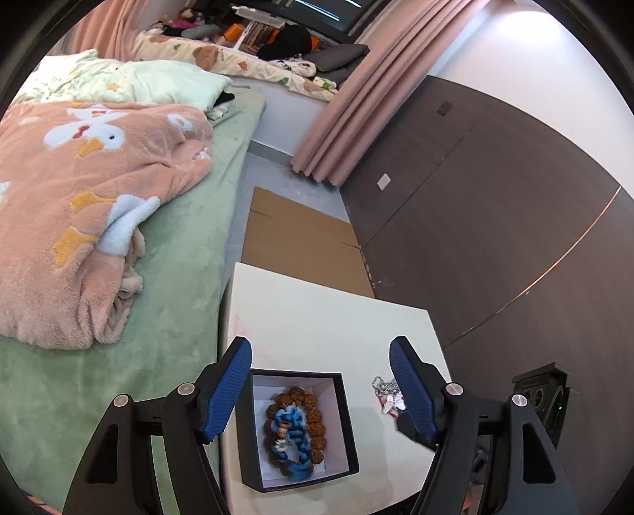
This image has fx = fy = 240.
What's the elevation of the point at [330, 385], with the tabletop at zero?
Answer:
Around 4.6 cm.
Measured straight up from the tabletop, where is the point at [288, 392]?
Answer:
Around 1.7 cm.
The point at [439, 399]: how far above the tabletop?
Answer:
Around 22.0 cm.
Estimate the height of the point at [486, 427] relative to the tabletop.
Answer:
Around 22.9 cm.
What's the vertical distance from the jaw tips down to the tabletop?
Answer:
Around 16.4 cm.
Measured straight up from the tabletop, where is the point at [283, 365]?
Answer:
Around 0.0 cm.
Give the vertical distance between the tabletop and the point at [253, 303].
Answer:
Around 0.0 cm.
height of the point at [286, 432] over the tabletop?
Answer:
Around 2.5 cm.
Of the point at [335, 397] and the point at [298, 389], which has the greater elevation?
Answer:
The point at [335, 397].
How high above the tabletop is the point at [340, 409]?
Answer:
Around 5.1 cm.
